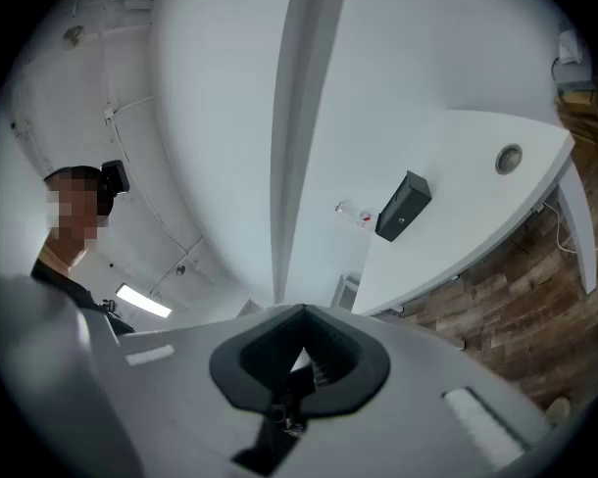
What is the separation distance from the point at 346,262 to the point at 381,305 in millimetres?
847

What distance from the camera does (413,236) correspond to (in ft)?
1.284

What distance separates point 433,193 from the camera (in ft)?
1.125

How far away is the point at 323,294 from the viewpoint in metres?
1.880

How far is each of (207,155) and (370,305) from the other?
4.584ft

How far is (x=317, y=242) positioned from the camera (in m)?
1.243

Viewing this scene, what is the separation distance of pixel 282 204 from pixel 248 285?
241.8 cm

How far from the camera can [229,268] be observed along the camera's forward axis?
9.269ft

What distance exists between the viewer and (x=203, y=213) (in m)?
1.694

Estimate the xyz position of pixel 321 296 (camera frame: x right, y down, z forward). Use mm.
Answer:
(301, 795, 1966)

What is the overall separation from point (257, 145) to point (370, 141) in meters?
0.577

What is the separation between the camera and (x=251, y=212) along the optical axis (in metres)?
1.141

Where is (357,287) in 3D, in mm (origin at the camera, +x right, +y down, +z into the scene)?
(527, 445, 1260)

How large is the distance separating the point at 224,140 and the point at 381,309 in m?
1.183

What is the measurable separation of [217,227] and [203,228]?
56.1 cm

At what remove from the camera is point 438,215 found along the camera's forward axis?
29.2 cm

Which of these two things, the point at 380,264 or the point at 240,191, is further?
the point at 240,191

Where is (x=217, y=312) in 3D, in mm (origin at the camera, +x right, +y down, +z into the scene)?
(-1811, 1644, 2876)

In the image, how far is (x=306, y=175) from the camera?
0.870 metres

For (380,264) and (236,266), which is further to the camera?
(236,266)

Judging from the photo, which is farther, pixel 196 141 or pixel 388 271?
pixel 196 141

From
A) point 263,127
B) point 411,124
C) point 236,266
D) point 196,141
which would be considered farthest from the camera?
point 236,266

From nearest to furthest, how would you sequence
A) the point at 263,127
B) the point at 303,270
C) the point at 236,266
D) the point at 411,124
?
the point at 411,124, the point at 263,127, the point at 303,270, the point at 236,266
